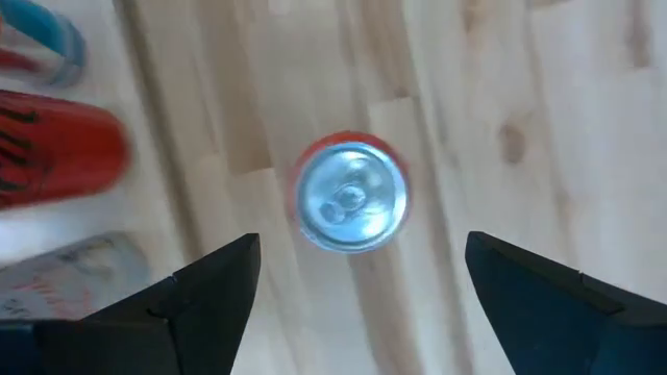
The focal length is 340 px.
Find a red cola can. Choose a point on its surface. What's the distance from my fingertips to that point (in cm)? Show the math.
Where the fingertips would meet: pixel (367, 249), depth: about 11.0 cm
Red cola can: pixel (64, 149), depth: about 18.0 cm
Forward = object depth - fingertip depth = 18.0 - 11.0 = 7.0 cm
Right of the fingertips: about -15.6 cm
Down from the fingertips: about -4.1 cm
Total distance = sqrt(forward^2 + right^2 + down^2) = sqrt(7.0^2 + (-15.6)^2 + (-4.1)^2) = 17.6 cm
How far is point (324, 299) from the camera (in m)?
0.294
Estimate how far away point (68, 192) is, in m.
0.203
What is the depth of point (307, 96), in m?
0.273
